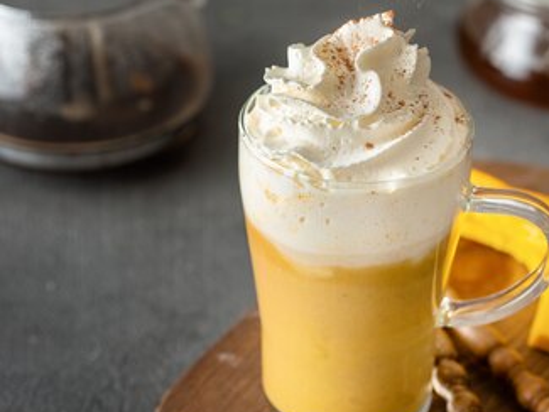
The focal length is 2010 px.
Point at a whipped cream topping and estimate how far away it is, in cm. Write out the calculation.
Location: (358, 107)
Endpoints: (252, 105), (465, 112)
Size in the image = √((465 - 252)² + (112 - 105)²) = 213 px
Real size ≈ 7.2 cm
Depth = focal length · real size / size in the image = 2010 · 7.2 / 213 = 67.9 cm
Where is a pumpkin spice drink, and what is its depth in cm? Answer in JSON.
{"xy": [362, 232], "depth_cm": 67.3}
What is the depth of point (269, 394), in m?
0.736
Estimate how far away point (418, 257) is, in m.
0.689
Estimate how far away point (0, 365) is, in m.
0.792
